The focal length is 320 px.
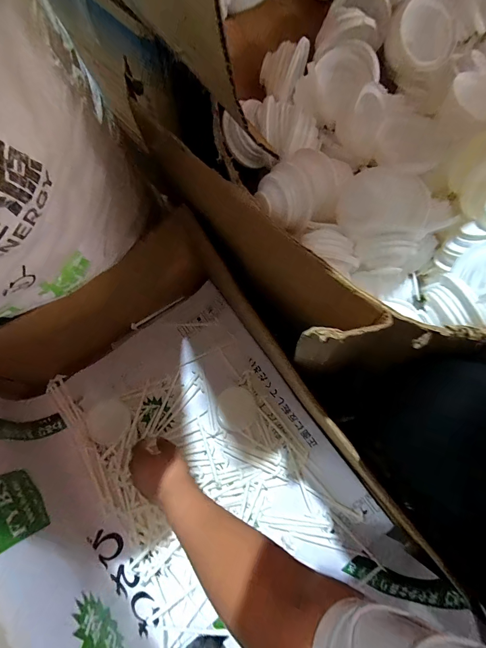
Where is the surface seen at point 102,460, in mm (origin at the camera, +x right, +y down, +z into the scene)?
(-260, 254, 590)

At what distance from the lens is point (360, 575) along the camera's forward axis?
0.532m

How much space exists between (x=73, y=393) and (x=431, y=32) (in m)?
0.775

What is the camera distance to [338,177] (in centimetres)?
32.1

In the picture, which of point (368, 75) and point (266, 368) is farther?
point (266, 368)

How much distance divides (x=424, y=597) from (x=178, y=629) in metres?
0.383

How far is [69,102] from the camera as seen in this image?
0.229 m

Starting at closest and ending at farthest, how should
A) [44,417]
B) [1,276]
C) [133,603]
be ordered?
[1,276]
[133,603]
[44,417]

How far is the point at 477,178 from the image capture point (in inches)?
13.14

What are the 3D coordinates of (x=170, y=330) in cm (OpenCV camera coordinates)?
(-15.2, 1.3, 66.7)

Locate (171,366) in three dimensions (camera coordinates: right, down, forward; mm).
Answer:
(-144, 87, 641)

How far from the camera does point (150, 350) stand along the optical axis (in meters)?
0.651

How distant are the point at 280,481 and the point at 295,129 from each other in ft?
1.801

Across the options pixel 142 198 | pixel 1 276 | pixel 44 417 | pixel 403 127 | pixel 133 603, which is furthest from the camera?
pixel 44 417

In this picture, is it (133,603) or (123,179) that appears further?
(133,603)

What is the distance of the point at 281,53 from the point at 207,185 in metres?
0.164

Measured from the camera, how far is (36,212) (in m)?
0.216

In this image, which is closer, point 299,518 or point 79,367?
point 299,518

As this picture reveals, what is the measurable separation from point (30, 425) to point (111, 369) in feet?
0.534

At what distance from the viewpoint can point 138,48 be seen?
0.492 m

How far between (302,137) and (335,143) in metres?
0.044

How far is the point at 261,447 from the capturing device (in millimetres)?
593

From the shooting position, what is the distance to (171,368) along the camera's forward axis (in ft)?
2.097
